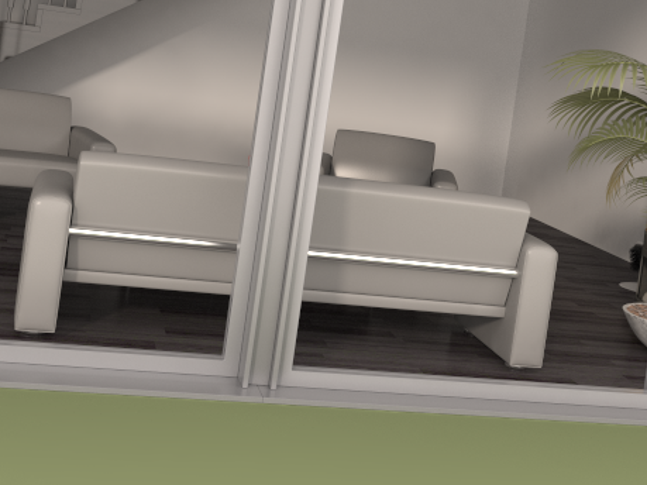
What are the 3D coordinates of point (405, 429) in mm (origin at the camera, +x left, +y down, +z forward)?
(-276, 616, 4252)

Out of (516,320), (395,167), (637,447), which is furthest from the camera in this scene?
(395,167)

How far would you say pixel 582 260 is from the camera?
8672 mm

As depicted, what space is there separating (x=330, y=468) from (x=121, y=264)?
4.96ft

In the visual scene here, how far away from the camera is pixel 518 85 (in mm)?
11471

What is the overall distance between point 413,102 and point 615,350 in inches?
228

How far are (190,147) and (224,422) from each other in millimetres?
7133

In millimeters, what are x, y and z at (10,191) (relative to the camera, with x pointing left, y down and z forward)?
(2026, -348, 8385)

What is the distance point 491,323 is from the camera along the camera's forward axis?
5.44 metres

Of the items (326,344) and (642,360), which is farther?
(642,360)

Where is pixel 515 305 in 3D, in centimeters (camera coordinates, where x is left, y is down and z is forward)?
(-79, 26, 517)

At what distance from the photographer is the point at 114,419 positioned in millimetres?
3998

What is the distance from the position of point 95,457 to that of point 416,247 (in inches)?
72.5

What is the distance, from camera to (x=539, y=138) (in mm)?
10823

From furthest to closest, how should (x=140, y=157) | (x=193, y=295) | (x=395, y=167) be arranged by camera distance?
1. (x=395, y=167)
2. (x=193, y=295)
3. (x=140, y=157)

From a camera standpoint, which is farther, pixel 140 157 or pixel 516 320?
pixel 516 320

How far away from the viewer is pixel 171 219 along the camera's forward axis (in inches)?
192

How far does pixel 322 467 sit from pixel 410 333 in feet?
6.45

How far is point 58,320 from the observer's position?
5.13m

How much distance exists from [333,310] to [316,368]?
4.57 feet

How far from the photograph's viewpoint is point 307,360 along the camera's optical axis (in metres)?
5.00

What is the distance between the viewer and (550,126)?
10589mm

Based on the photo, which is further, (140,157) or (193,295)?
(193,295)
